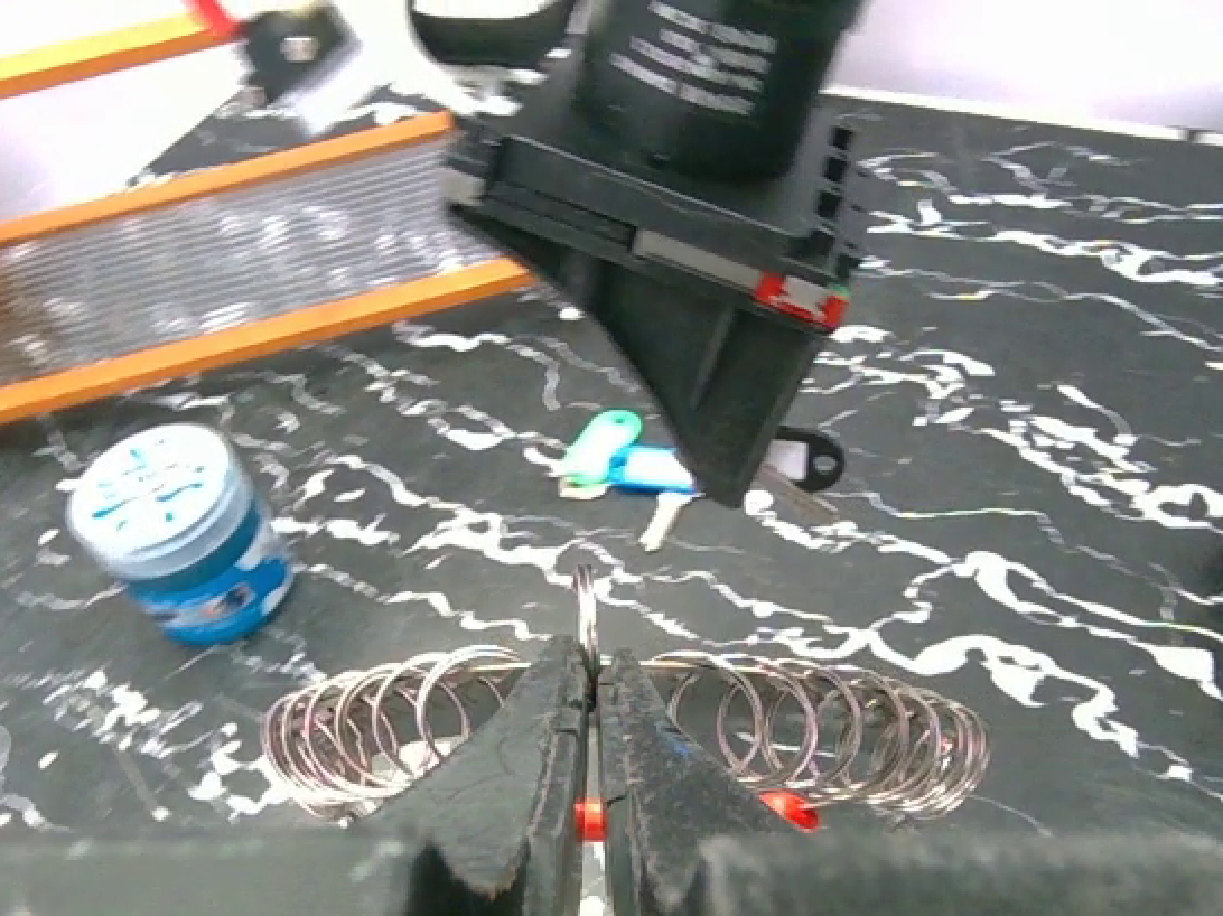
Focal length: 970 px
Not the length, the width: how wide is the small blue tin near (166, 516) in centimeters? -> Close to 6.3 centimeters.
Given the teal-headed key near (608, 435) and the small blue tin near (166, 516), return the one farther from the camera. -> The more distant is the teal-headed key.
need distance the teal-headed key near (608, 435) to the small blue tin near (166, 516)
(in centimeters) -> Just about 19.2 centimeters.
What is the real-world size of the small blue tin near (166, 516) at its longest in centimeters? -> 9.0 centimeters.
